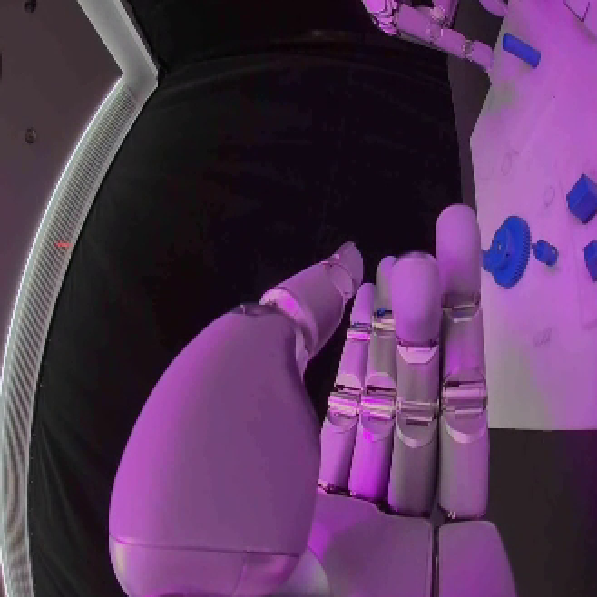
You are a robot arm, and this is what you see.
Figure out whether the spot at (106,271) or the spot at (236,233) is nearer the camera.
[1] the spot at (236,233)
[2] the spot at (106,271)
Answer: 1
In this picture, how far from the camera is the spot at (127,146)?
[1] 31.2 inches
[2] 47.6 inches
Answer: 2
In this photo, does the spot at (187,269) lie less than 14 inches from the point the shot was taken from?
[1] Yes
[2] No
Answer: 2
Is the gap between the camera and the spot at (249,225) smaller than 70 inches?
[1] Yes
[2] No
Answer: 1
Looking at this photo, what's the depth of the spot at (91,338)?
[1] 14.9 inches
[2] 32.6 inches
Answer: 2
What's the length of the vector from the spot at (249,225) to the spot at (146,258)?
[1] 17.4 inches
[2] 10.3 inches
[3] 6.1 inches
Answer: 1
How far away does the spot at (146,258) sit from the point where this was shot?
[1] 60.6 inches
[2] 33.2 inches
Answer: 2
